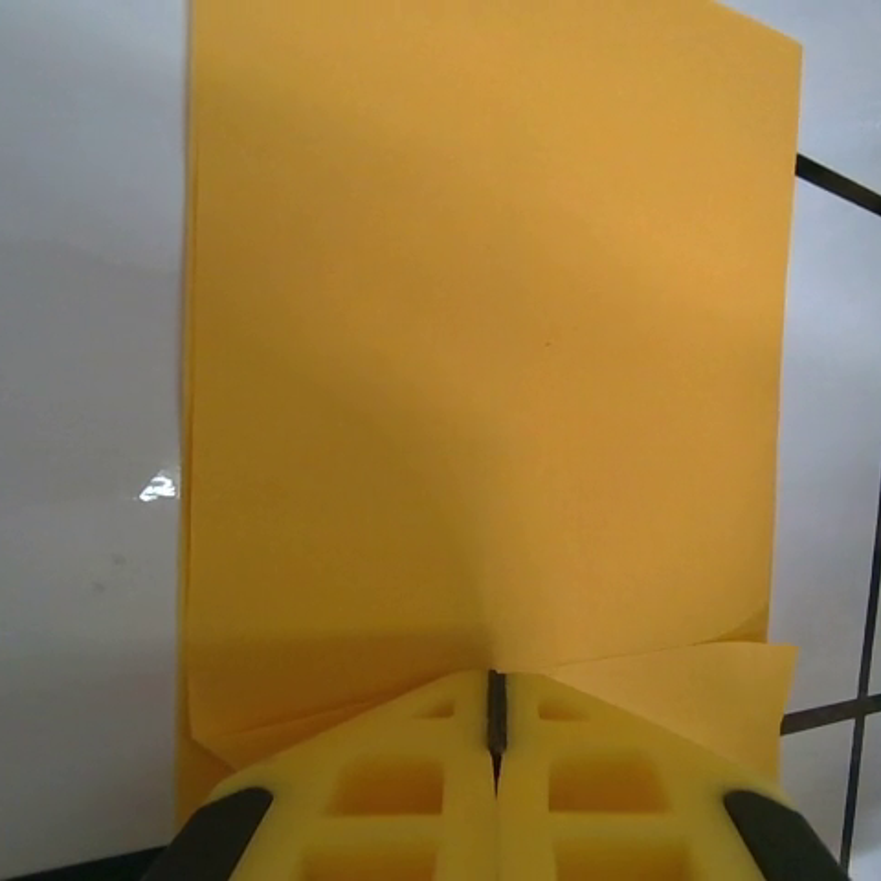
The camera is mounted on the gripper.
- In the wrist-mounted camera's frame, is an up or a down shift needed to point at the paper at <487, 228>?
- Up, in its own frame.
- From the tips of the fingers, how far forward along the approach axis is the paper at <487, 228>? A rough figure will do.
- It's 25 mm.
